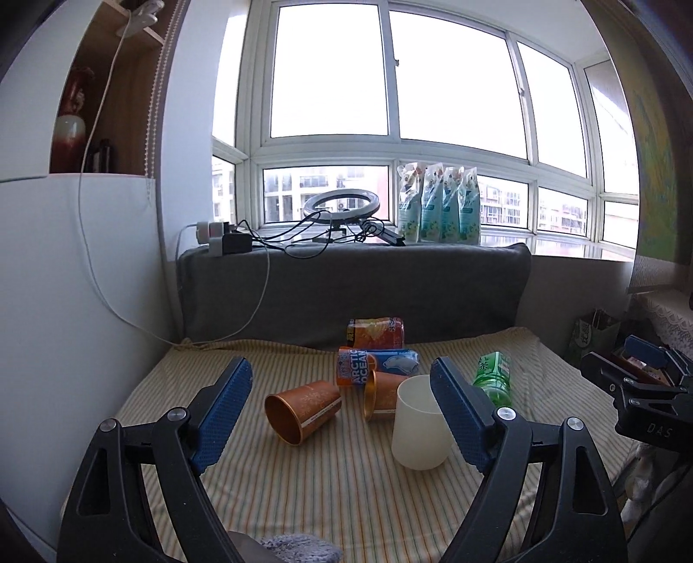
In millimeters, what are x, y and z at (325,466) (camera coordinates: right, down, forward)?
(-19, 201, 252)

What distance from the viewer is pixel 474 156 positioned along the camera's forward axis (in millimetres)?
1144

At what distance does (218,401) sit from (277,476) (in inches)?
9.02

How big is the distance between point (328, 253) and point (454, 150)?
1082 millimetres

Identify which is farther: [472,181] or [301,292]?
[472,181]

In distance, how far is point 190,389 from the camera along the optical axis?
14.60 inches

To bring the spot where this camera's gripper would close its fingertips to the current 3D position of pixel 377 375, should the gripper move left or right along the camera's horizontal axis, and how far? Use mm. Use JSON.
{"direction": "right", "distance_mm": 45}

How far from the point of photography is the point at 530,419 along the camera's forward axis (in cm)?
26.9

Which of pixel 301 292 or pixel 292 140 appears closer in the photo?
pixel 301 292

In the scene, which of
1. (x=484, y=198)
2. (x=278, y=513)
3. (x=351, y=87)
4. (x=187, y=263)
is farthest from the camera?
(x=484, y=198)

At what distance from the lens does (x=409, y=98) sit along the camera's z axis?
1088 mm

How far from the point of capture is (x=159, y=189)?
1.541ft

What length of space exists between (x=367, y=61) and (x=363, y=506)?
1.608m

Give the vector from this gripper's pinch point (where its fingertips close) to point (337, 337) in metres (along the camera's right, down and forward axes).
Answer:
(-0.009, 0.067, 0.407)

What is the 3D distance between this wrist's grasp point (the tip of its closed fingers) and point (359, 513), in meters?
0.195

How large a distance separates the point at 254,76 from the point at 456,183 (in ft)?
3.692

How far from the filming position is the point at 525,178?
116.7 cm

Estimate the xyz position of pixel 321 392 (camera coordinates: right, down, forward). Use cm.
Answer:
(-2.5, 13.0, 31.4)

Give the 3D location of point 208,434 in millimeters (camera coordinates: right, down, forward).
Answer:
(-42, 46, 67)

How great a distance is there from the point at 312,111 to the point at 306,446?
1330 millimetres

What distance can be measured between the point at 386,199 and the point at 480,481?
1239 millimetres

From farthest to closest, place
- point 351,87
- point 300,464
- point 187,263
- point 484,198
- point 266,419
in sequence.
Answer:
point 484,198
point 351,87
point 187,263
point 266,419
point 300,464

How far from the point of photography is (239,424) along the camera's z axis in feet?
1.021

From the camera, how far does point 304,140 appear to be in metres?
1.112

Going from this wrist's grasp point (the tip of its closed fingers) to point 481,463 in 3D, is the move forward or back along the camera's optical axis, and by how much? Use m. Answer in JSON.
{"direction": "back", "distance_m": 0.072}

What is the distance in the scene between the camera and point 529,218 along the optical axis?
1256 millimetres

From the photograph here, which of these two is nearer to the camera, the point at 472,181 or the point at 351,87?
the point at 472,181
